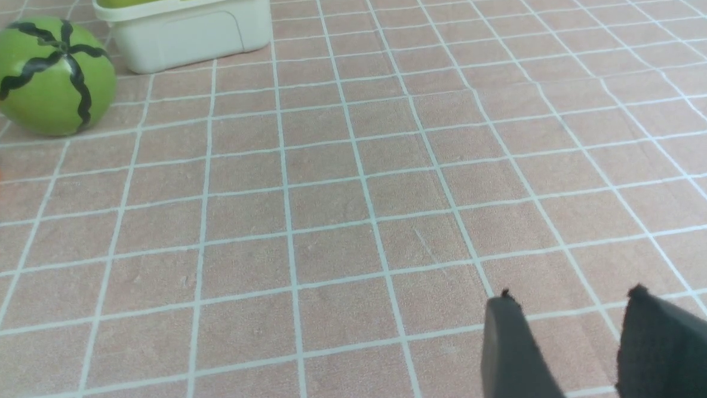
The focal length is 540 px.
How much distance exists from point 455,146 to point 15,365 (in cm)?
27.4

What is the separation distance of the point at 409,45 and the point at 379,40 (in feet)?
0.094

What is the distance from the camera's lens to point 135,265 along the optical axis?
299mm

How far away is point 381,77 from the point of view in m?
0.434

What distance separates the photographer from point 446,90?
1.363 ft

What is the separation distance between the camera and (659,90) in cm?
40.3

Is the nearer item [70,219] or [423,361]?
[423,361]

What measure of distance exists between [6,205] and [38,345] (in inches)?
4.99

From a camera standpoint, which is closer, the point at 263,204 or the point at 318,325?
the point at 318,325

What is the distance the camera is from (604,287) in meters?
0.266

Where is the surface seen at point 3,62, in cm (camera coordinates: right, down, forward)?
(-22.2, -8.7, 34.9)

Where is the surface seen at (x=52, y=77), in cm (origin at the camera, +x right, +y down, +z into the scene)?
(-19.4, -7.8, 35.5)

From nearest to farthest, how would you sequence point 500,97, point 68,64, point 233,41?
point 68,64 < point 500,97 < point 233,41

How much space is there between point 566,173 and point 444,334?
5.75 inches

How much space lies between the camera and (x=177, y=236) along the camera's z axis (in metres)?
0.314

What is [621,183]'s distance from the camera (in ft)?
1.064

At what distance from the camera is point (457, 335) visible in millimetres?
249

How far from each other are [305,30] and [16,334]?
349mm

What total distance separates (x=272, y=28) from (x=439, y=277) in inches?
13.12

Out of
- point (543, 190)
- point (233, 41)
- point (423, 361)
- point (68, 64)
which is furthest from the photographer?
point (233, 41)

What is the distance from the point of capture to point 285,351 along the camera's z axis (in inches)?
9.82

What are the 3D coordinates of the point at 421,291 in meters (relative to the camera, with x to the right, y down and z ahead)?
(0.034, 0.046, 0.269)

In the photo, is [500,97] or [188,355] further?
[500,97]
